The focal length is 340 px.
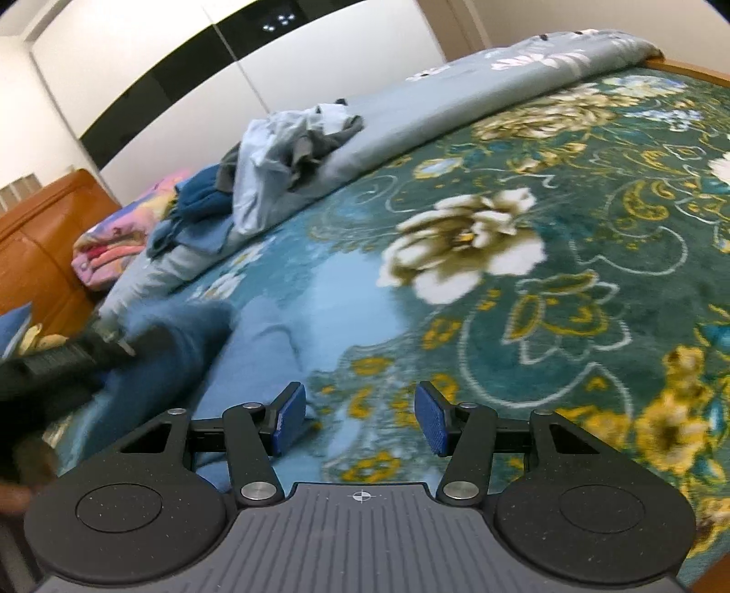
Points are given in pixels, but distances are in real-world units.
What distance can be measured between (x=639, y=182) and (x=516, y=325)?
203mm

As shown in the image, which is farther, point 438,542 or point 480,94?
point 480,94

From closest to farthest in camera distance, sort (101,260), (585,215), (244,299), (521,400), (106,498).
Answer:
(106,498) < (521,400) < (585,215) < (244,299) < (101,260)

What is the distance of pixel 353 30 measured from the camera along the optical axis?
138.4 centimetres

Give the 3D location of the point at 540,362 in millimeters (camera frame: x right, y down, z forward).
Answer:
(97, 27, 165)

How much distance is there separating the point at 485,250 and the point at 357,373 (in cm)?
13.7

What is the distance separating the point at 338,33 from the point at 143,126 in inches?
47.57

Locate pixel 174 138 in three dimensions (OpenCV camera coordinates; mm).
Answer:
(-1058, -981, 1541)

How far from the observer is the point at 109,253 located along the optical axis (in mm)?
1032

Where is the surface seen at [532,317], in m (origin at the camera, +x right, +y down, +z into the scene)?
(0.103, 0.003, 0.188)

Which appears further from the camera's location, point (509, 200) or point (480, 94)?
point (480, 94)

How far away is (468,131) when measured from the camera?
0.491 meters

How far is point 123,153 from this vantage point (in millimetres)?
1500

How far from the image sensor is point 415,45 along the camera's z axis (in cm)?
146.8

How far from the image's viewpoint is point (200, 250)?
1.869 ft

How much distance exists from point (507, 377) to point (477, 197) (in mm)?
216

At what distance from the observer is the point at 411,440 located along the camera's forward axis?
172 mm

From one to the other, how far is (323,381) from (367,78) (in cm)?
188.2

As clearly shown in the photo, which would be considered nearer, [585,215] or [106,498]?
[106,498]

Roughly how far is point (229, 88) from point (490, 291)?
1.901 m

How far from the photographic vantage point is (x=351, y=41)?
56.06 inches

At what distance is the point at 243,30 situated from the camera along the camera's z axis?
1.277 m

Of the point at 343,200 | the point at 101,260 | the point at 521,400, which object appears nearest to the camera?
the point at 521,400
